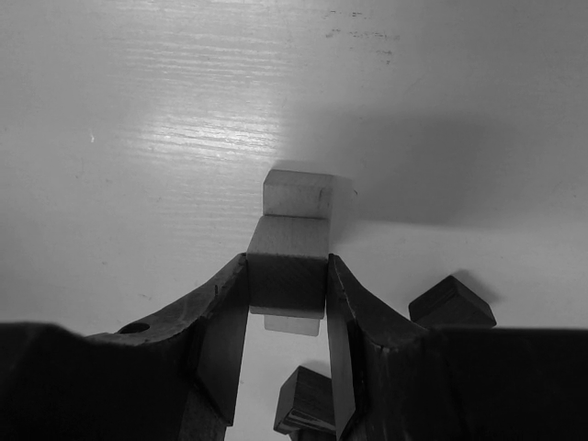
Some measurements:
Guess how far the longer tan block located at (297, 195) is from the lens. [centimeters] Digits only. 15.2
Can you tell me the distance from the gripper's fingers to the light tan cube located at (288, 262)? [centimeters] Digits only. 1.3
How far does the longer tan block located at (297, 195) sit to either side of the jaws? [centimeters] right by 0.3
